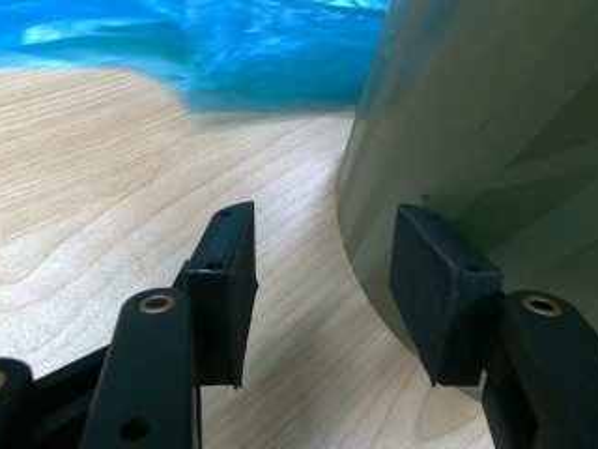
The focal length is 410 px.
In three-dimensional space, how far apart are the bag near (266, 47) and the spot at pixel (232, 28) in centimetres?
=> Roughly 2.1 cm
What's the camera's distance to the spot at pixel (484, 309) in centimetres?
=> Roughly 7.4 cm
The spot at pixel (565, 332) or the bag near (266, 47): which one is nearer the camera?
=> The spot at pixel (565, 332)
between the spot at pixel (56, 146) and the spot at pixel (327, 414) which is further from camera
=> The spot at pixel (56, 146)
